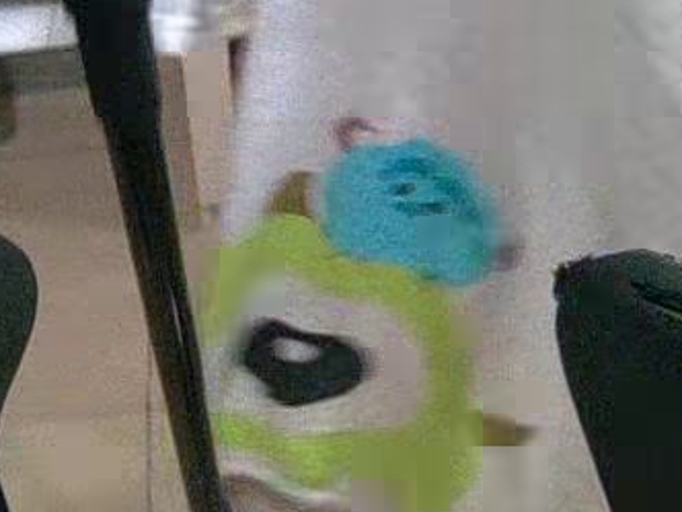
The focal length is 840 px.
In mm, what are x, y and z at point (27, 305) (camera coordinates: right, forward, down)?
(-37, 95, 6)

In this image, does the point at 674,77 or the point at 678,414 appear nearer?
the point at 678,414

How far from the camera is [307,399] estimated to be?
0.526 metres

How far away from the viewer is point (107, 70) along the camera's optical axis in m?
0.322

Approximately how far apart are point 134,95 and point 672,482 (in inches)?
11.51

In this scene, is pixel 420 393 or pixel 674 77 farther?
pixel 420 393

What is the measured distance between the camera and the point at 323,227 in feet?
1.498

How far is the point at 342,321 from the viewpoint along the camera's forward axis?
49.0 centimetres

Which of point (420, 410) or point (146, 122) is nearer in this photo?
point (146, 122)

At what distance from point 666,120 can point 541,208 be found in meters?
0.073

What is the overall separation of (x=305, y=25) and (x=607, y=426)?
0.330m

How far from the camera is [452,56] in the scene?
39.0 centimetres

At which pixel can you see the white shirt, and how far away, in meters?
[465,239], 0.441 meters

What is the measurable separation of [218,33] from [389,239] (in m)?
0.142

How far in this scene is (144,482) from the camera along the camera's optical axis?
969 mm

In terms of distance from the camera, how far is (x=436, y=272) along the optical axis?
1.505 ft

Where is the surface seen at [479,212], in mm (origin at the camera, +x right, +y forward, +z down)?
(68, 429, -22)

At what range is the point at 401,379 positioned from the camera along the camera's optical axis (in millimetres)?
508
